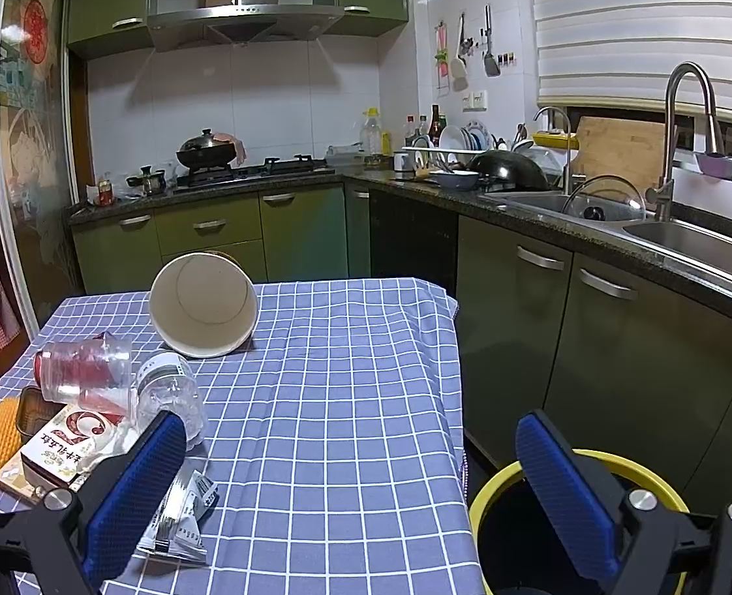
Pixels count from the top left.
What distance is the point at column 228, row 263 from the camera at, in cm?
45.6
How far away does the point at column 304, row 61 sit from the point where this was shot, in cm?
196.9
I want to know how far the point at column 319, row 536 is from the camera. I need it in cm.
24.2
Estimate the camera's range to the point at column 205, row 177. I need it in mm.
1753
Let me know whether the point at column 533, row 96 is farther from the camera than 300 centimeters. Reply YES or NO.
NO
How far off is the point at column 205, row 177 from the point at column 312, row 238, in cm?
60.9
